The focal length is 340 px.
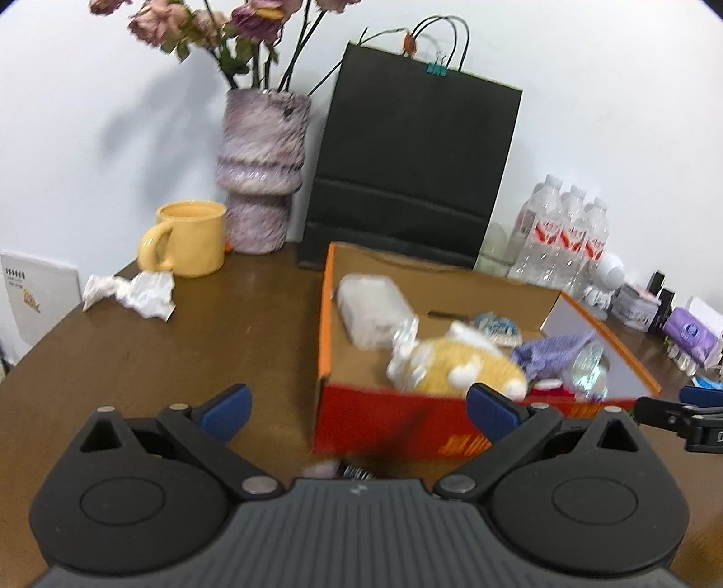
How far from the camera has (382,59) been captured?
364 mm

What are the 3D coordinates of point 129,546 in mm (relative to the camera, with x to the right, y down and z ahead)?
(-38, 39, 34)

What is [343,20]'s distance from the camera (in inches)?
16.02

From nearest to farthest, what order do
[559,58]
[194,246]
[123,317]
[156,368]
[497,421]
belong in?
[497,421] < [156,368] < [123,317] < [194,246] < [559,58]

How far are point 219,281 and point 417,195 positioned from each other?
11.33 inches

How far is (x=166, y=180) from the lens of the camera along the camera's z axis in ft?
1.744

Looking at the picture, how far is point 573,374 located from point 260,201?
44.9 centimetres

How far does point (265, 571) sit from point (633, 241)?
0.858 metres

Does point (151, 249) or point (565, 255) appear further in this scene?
point (565, 255)

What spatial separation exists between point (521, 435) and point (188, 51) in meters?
0.480

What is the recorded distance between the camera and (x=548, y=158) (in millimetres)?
511

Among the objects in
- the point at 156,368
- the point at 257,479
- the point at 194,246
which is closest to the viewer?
the point at 257,479

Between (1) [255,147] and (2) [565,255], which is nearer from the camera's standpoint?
(1) [255,147]

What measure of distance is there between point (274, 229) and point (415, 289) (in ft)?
0.767

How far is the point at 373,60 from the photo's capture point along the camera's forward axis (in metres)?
0.364

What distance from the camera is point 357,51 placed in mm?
356

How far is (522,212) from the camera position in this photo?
558 millimetres

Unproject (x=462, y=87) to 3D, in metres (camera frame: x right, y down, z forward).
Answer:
(0.141, -0.297, 0.377)

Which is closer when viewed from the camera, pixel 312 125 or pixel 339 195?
pixel 339 195

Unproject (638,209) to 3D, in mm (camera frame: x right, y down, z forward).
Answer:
(623, -212, 540)

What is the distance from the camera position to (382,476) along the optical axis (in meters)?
0.207

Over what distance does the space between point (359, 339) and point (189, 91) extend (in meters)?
0.531

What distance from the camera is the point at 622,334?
539 millimetres
